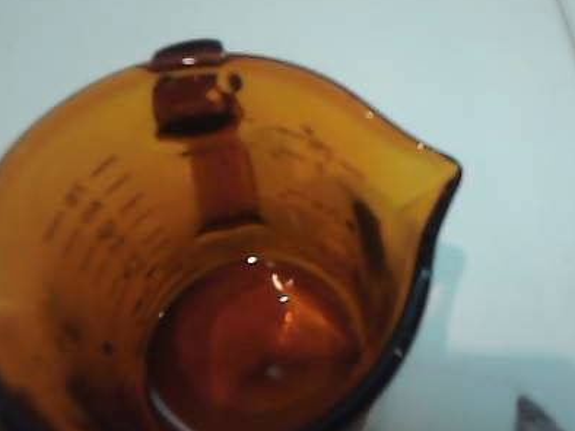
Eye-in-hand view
Looking at the gripper, is the amber cup at (207,271) off to its left or its right? Answer in a sentence.
I'd say left.
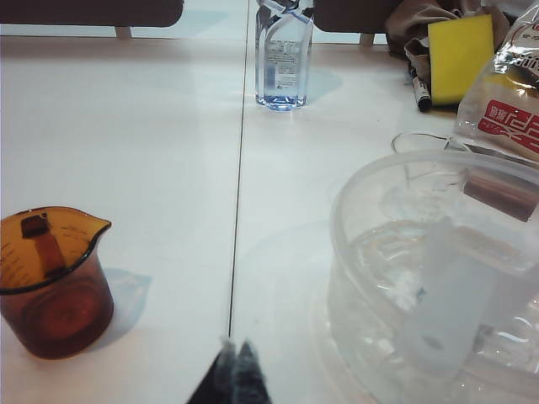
Looking at the gripper, is the plastic bag at (514,92) off to its left or its right? Answer in a sentence.
I'd say right.
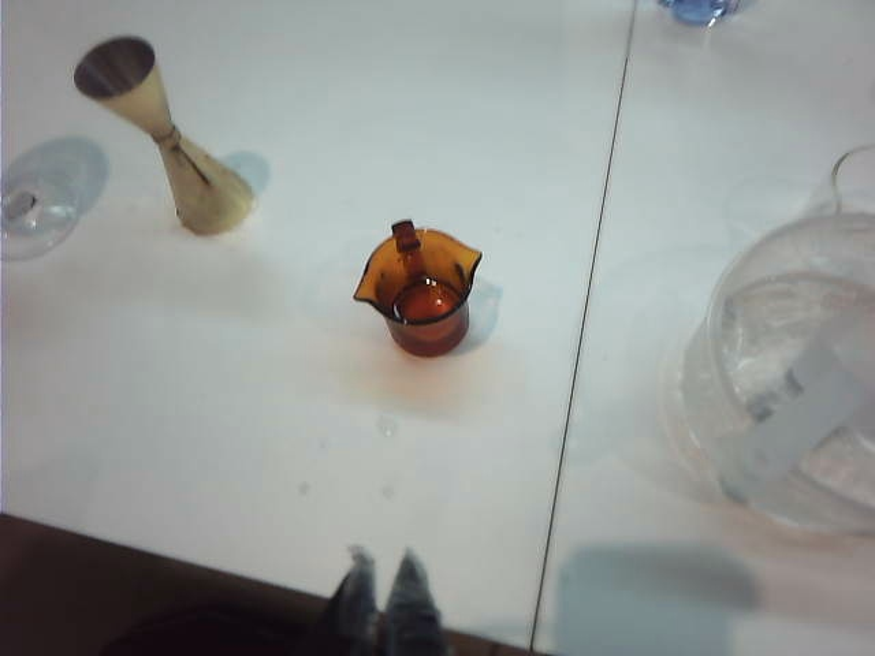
Looking at the gripper, is the jigger at (164,144) off to its left or its right? Answer in a sentence.
I'd say left.
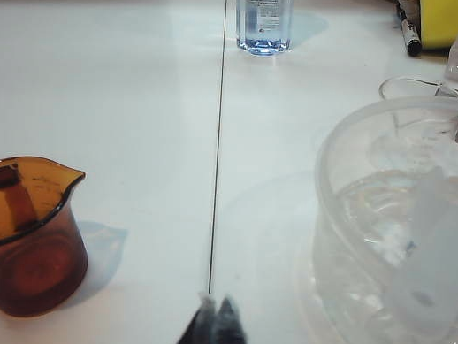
Looking at the gripper, is the small amber measuring cup at (24,235) off to its left or its right? Answer in a sentence.
I'd say left.
